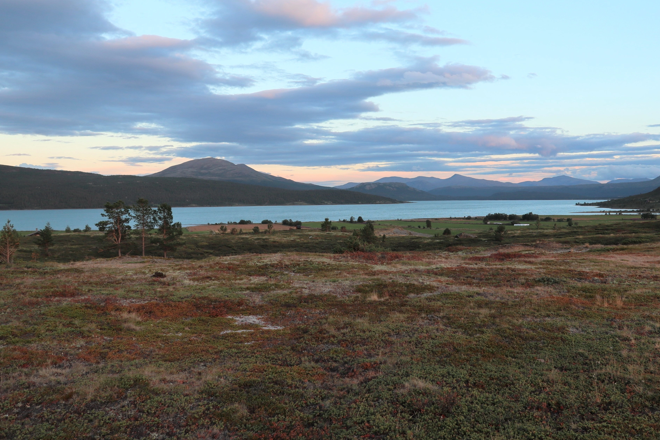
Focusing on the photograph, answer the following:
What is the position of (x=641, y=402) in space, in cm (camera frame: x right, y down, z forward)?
(960, 562, 1278)

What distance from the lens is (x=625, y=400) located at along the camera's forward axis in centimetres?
1297

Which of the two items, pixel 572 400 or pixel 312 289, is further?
pixel 312 289

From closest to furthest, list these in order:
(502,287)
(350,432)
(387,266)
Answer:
(350,432)
(502,287)
(387,266)

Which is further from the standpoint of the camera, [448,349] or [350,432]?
[448,349]

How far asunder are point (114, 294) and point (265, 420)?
23.5m

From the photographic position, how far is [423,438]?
1212cm

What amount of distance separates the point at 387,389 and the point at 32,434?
979 cm

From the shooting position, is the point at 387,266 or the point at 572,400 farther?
the point at 387,266

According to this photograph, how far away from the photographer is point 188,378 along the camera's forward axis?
17.3 meters

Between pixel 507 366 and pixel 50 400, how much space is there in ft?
49.9

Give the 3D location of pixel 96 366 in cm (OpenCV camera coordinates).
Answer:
(-849, 542, 1889)

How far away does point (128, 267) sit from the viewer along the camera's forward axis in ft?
167

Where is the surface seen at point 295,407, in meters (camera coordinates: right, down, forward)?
(-0.84, 5.68, 14.45)

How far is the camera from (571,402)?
1314 cm

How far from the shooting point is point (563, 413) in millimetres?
12673

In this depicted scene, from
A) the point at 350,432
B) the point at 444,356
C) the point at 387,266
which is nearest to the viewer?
the point at 350,432

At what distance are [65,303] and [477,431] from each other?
26380 millimetres

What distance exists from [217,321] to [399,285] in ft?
47.1

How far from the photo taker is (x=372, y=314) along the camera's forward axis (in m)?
26.0

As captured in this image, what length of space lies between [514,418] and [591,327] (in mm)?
10968

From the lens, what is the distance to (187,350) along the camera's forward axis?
20.7 m

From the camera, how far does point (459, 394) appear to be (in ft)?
47.3
